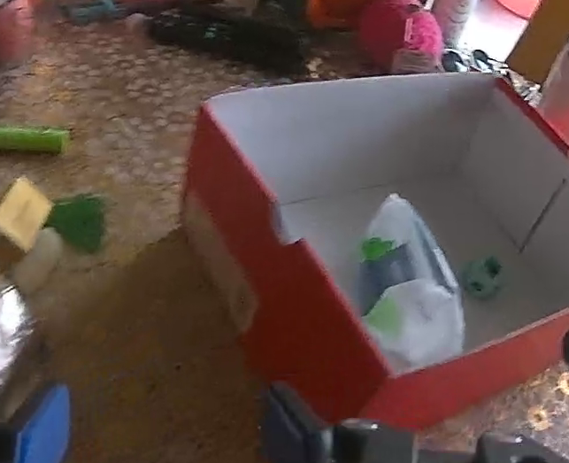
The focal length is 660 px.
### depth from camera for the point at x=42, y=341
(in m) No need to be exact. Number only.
0.37

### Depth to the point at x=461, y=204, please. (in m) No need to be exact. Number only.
0.56

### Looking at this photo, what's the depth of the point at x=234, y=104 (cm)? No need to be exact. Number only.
41

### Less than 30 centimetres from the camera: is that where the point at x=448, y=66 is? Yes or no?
No.

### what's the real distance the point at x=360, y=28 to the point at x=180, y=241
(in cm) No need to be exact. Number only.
36

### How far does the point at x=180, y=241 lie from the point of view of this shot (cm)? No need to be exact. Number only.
46

